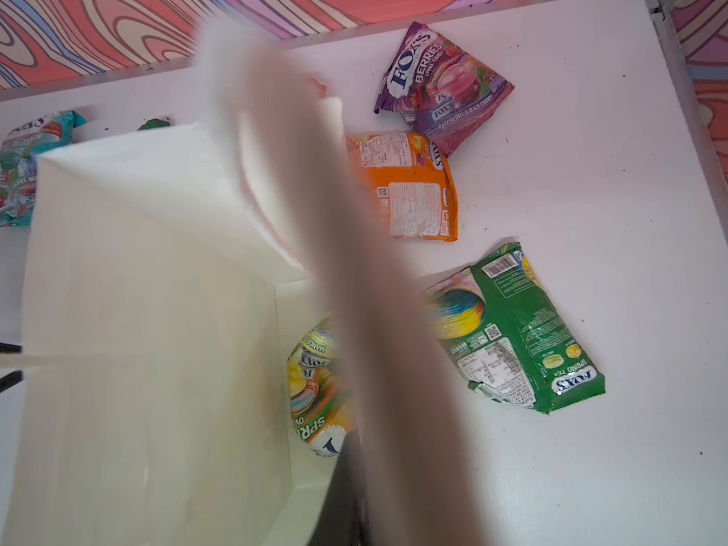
| closer: the orange pouch seen at (406, 179) or the green pouch seen at (513, 347) | the green pouch |
| the green pouch seen at (513, 347) to the orange pouch seen at (406, 179) dist | 20.0 centimetres |
| the orange pouch seen at (406, 179) grip opening | 10.4 centimetres |
